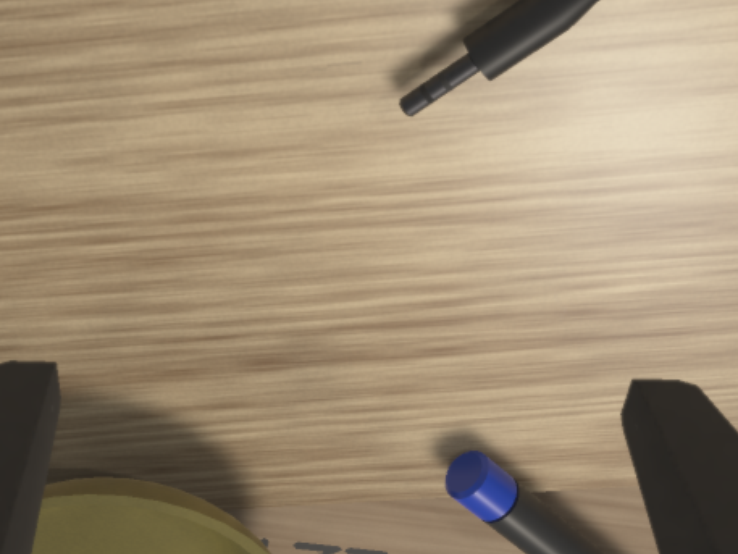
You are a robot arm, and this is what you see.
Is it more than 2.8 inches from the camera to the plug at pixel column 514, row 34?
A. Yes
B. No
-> A
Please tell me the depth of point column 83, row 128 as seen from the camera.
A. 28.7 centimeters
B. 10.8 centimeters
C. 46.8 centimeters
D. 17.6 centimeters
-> D
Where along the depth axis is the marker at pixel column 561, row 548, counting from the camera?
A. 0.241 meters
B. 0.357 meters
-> A
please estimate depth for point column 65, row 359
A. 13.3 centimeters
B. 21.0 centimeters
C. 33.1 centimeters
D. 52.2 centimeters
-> B
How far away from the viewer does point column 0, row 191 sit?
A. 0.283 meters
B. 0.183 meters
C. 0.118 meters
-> B
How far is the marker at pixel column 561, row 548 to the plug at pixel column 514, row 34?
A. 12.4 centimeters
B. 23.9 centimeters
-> A
